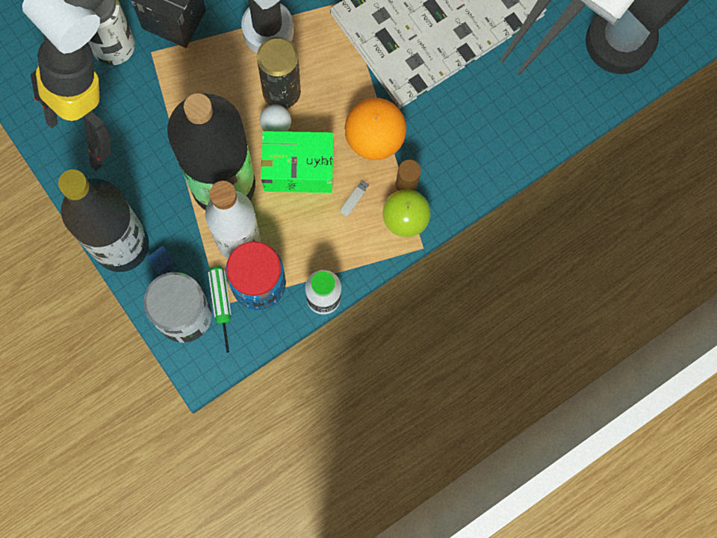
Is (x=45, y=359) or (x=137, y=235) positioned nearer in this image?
(x=137, y=235)

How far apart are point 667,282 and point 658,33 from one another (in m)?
0.719

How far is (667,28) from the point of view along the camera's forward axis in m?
1.649

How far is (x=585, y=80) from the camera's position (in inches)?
64.20

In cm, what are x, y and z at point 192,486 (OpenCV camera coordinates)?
(-30.2, 39.5, 212.0)

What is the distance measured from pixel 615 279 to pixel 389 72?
2.650ft

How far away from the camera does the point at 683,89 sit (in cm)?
229.7

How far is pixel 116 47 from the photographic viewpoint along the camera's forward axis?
1.561 metres

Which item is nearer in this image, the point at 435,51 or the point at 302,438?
the point at 435,51

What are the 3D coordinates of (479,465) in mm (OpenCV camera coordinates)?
(210, 340, 2020)

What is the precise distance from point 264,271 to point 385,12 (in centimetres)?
42.7

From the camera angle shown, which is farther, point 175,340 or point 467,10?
point 467,10

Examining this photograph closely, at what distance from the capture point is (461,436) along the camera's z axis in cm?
214.9

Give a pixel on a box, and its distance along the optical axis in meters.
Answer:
(297, 161), 1.530 meters

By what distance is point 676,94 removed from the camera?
7.527ft

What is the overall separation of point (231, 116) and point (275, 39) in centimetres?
19.0

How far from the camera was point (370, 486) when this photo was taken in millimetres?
2127

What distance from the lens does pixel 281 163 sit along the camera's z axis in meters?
1.529

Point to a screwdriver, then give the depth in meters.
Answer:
[220, 298], 1.535 meters
